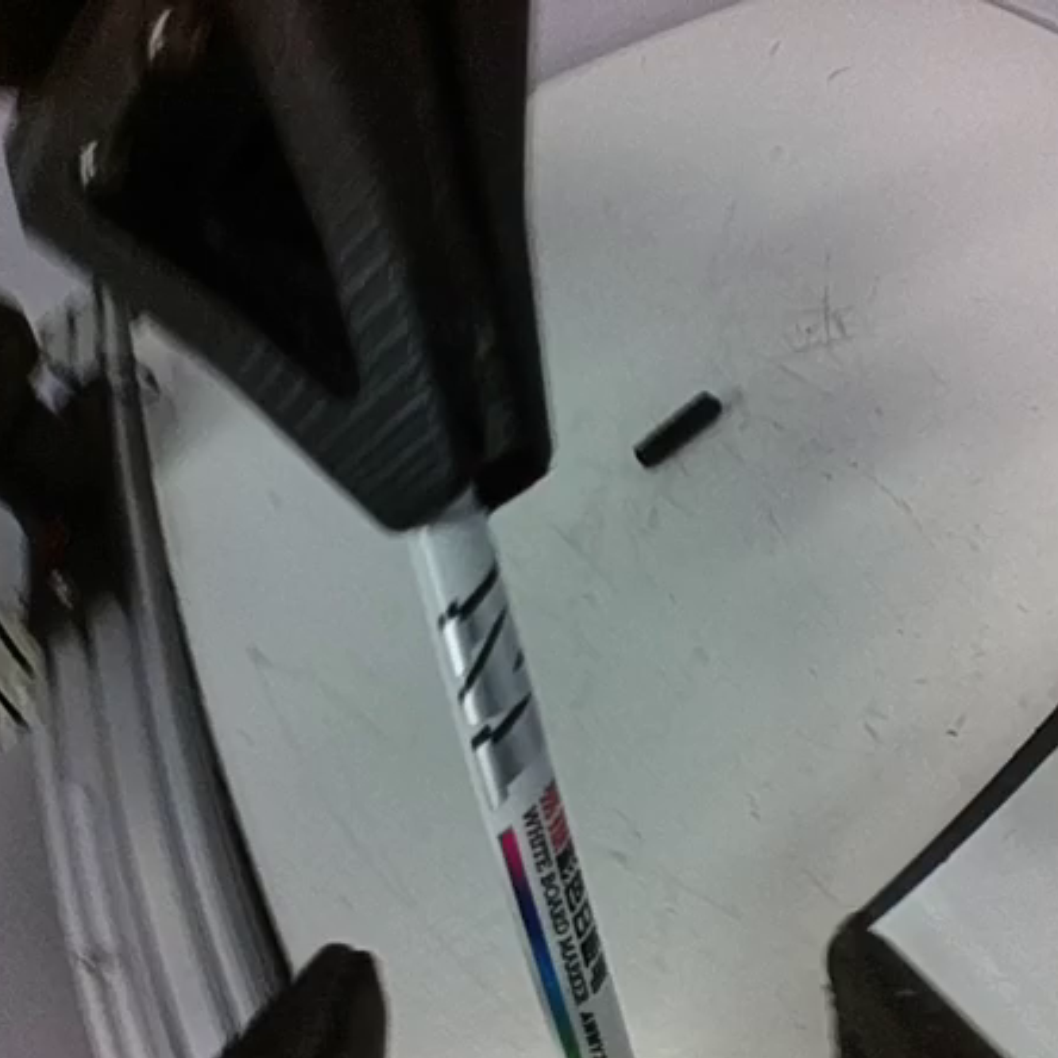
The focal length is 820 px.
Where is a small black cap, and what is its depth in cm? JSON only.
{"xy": [673, 427], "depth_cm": 35.0}
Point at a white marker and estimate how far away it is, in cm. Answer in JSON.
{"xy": [537, 859], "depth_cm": 9.5}
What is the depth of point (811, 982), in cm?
23.8
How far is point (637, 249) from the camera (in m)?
0.42
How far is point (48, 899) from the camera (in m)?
0.30
